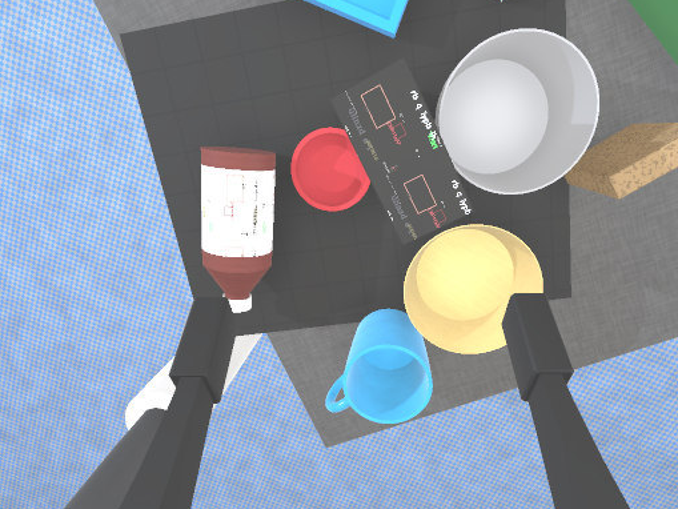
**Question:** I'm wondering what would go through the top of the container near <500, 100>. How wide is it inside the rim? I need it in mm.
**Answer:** 116

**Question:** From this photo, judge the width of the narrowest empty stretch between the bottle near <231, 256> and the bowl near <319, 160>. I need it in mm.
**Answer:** 15

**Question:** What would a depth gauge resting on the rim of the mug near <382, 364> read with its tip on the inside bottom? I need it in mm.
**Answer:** 94

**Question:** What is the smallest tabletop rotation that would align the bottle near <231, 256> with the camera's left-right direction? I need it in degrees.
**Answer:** 85

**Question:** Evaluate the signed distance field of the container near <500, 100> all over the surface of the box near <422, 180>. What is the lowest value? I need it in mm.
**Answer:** 5

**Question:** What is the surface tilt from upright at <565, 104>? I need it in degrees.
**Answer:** 4

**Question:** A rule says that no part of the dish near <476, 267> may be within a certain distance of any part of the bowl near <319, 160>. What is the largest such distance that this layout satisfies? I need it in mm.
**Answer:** 78

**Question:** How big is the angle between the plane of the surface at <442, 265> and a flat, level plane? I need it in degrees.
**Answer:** 0

